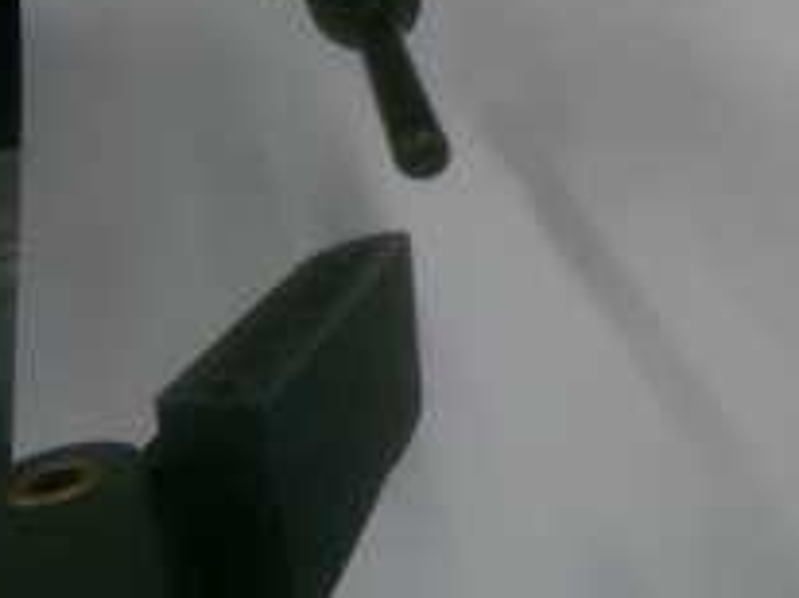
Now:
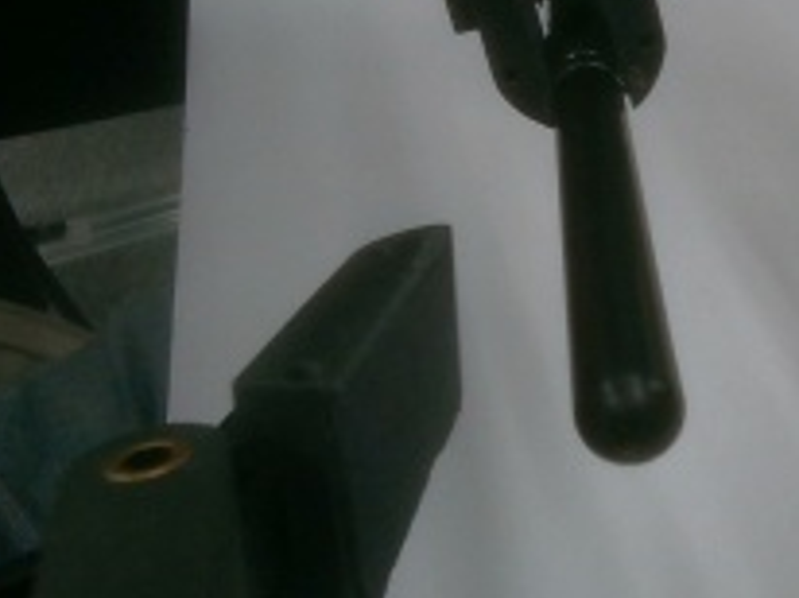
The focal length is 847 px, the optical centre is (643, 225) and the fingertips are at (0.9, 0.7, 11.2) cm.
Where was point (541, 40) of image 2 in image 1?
out of view
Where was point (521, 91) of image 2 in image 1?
[334, 28]
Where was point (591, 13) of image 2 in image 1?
out of view
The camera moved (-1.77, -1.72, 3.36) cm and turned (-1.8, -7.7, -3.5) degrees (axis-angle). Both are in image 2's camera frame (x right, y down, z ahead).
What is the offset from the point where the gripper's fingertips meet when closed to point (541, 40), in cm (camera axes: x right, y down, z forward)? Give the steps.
In image 1: out of view, so can't triangulate
Depth by eye ≈ 13.9 cm
Right of the camera = (x - centre x) × depth / focal length = (541 - 643) × 13.9 / 847 = -1.7 cm
Down from the camera = (y - centre y) × depth / focal length = (40 - 225) × 13.9 / 847 = -3.0 cm
From the fingertips = (right, down, depth) - fingertips = (-1.7, -3.0, 13.9) - (0.9, 0.7, 11.2) = (-2.6, -3.7, 2.7) cm
Between the fingers? no
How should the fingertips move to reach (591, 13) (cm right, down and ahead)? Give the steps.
In image 1: out of view, so can't triangulate
Depth by eye ≈ 13.9 cm
Right of the camera = (x - centre x) × depth / focal length = (591 - 643) × 13.9 / 847 = -0.9 cm
Down from the camera = (y - centre y) × depth / focal length = (13 - 225) × 13.9 / 847 = -3.5 cm
From the fingertips = (right, down, depth) - fingertips = (-0.9, -3.5, 13.9) - (0.9, 0.7, 11.2) = (-1.8, -4.2, 2.7) cm
Between the fingers? no
